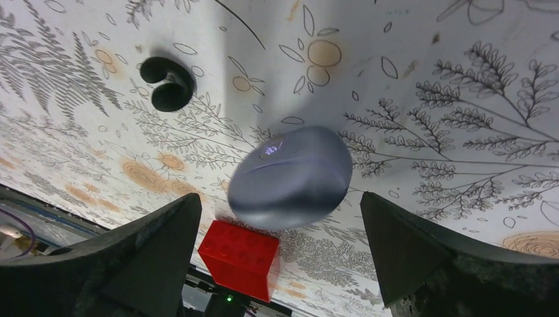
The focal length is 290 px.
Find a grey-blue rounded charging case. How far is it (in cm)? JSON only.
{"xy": [290, 177], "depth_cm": 11.4}
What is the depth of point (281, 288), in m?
0.381
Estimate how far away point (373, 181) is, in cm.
15.3
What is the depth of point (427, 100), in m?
0.107
